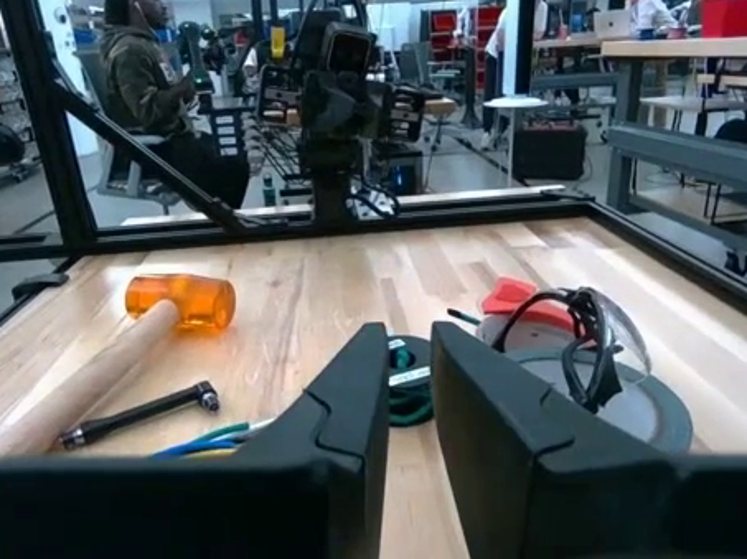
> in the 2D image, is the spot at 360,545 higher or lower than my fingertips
lower
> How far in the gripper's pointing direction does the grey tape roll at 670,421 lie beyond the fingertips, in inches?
4.1
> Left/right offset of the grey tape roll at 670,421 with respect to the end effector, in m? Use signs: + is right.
+0.134
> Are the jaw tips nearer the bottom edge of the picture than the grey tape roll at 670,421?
no
